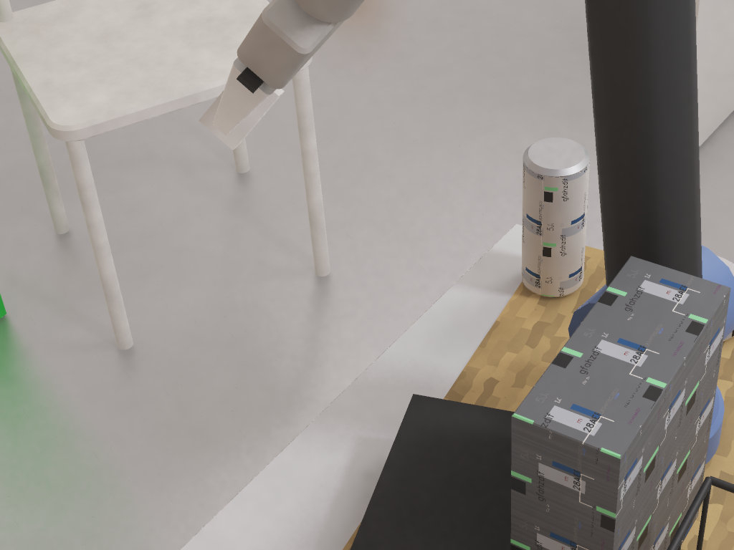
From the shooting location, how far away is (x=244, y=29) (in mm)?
2185

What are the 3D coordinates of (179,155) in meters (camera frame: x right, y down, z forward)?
(-0.387, -0.248, 2.736)

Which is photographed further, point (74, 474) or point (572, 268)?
point (74, 474)

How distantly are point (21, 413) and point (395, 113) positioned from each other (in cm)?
105.2

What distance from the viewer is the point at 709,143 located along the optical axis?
2642 millimetres

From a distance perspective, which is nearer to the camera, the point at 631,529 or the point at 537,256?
the point at 631,529

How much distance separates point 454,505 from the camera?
2.941 feet

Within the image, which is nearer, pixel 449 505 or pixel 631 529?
pixel 631 529

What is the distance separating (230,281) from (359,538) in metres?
1.56

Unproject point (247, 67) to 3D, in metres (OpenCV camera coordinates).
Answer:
(-0.092, -0.160, 1.020)

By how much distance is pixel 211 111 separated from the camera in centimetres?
115.1

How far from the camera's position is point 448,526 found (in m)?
0.88

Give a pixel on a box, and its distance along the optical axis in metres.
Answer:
[621,417], 0.725 metres

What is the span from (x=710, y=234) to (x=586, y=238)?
225 mm

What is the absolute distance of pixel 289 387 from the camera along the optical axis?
2.19 meters

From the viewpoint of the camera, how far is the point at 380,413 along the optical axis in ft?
3.41

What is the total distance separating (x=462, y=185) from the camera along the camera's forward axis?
101.96 inches

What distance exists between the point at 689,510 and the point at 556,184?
348 millimetres
